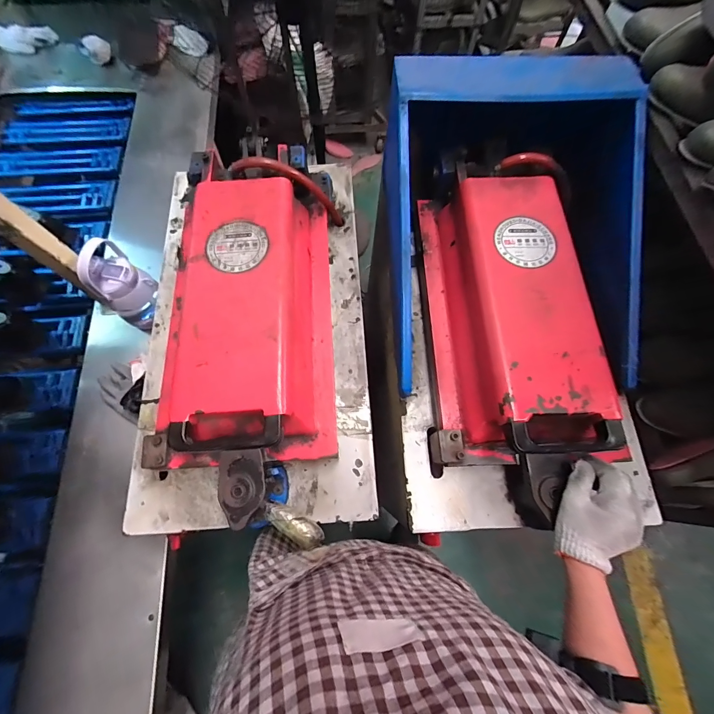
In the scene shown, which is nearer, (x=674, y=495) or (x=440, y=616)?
(x=440, y=616)

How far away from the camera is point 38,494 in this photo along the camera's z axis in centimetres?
72.6

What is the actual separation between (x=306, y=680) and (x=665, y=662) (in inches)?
68.76

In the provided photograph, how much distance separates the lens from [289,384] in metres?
0.504

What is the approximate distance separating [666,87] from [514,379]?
1.709ft

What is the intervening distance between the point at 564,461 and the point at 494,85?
1.967 ft

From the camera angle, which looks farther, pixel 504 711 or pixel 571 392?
pixel 571 392

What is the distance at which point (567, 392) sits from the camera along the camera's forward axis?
18.98 inches

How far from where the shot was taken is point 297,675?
0.723 ft

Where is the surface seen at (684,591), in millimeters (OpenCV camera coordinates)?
(1201, 860, 1303)

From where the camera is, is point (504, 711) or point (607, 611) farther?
point (607, 611)

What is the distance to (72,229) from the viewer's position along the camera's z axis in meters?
0.906

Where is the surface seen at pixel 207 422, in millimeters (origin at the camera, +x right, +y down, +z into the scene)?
(-220, 96, 509)

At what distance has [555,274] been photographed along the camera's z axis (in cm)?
54.0

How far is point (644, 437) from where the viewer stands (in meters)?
0.669

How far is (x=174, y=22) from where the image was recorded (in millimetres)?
1111

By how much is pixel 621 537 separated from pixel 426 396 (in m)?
0.316

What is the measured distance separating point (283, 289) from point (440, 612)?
443 millimetres

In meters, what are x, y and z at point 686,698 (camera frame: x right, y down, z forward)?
(1.113, 1.154, 1.205)

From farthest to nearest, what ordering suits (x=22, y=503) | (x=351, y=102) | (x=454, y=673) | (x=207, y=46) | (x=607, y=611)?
(x=351, y=102)
(x=207, y=46)
(x=22, y=503)
(x=607, y=611)
(x=454, y=673)

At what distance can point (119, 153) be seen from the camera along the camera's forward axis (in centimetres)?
103.7

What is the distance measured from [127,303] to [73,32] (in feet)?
4.527

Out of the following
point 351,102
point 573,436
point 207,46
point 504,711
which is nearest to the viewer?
point 504,711
